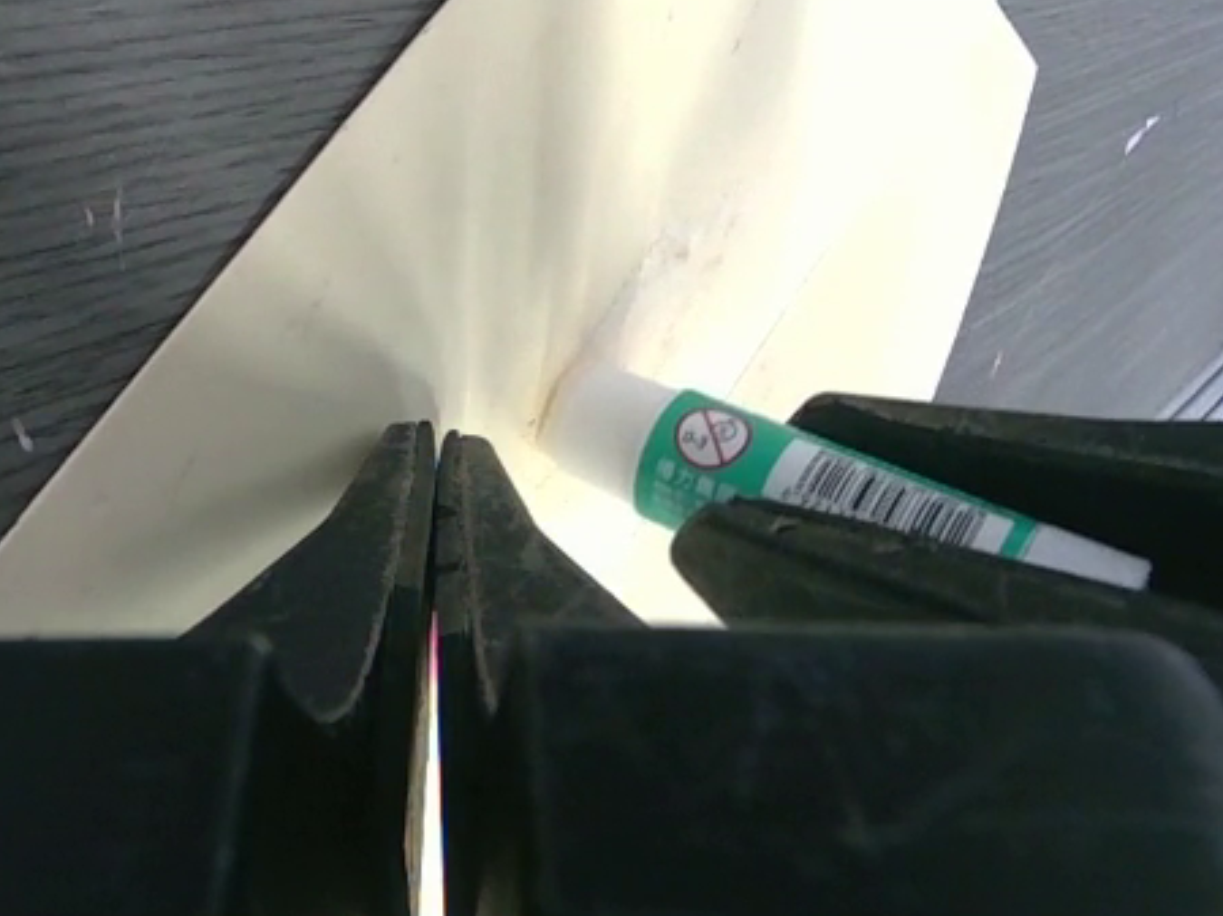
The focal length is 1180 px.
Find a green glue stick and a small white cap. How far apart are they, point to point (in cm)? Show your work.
Green glue stick: at (667, 447), depth ≈ 15.7 cm
Small white cap: at (604, 411), depth ≈ 16.6 cm
Gap across the image ≈ 0.8 cm
Depth gap = 16.6 − 15.7 = 0.9 cm
Distance = √(gap across the image² + depth gap²) = √(0.8² + 0.9²) = 1.2 cm
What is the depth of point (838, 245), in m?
0.224
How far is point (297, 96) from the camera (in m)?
0.121
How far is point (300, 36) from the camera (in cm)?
11.8
